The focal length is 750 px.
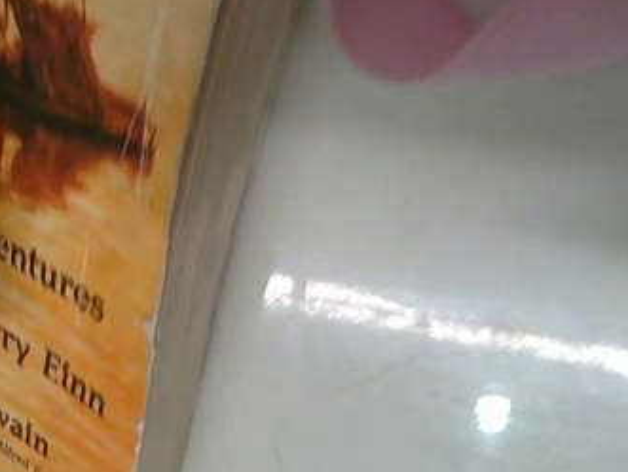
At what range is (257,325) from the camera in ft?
0.564

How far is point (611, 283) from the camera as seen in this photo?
0.457 ft

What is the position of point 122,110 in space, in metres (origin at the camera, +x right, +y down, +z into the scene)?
(-0.036, -0.023, 0.140)

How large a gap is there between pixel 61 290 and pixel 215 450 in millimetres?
60

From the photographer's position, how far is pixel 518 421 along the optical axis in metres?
0.154

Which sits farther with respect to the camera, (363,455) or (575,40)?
(363,455)

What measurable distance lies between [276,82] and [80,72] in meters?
0.038

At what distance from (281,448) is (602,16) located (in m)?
0.116

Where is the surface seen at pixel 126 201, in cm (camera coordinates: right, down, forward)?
(-3.7, -0.7, 14.6)

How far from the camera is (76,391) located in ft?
0.551

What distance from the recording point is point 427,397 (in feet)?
0.526

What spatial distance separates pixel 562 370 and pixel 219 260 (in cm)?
7.5

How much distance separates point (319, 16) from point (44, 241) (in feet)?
0.243

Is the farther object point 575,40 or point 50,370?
point 50,370

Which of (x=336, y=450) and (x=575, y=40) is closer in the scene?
(x=575, y=40)

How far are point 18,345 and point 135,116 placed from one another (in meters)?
0.069

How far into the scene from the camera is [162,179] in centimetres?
14.0

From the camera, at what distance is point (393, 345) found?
16.0 cm

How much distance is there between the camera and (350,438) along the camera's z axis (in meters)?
0.171

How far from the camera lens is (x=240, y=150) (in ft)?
0.504

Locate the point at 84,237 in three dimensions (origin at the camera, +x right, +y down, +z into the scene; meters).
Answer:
(-0.048, 0.000, 0.153)
